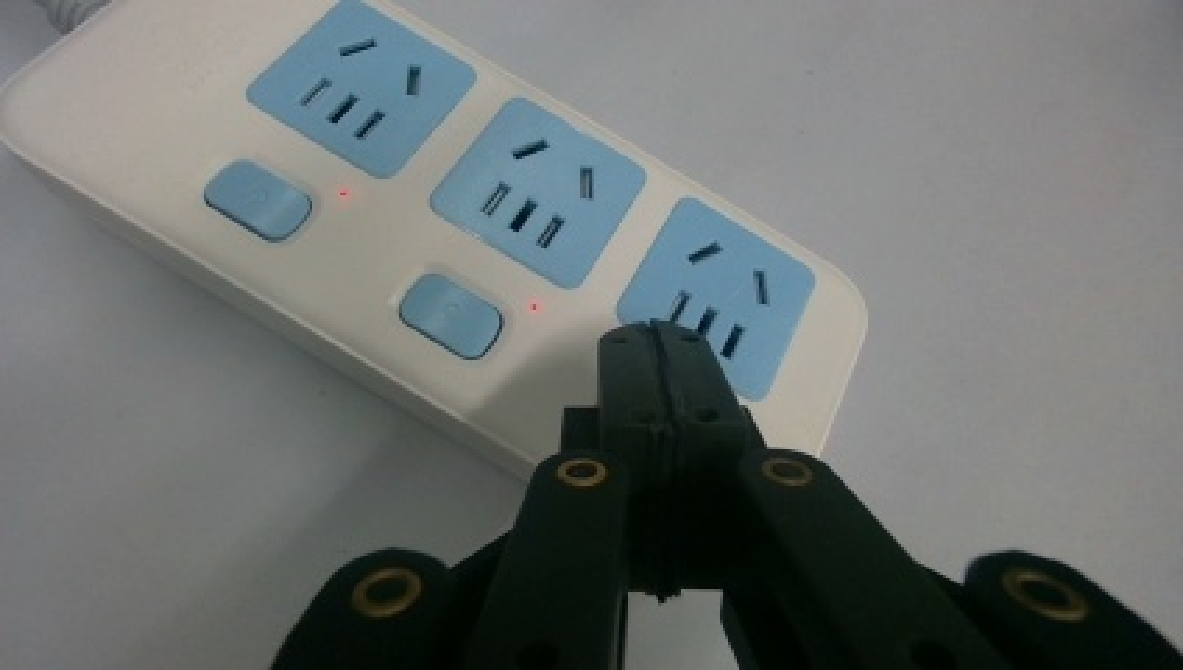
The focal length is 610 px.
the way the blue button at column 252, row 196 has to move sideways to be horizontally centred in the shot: right.
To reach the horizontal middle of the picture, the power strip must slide right.
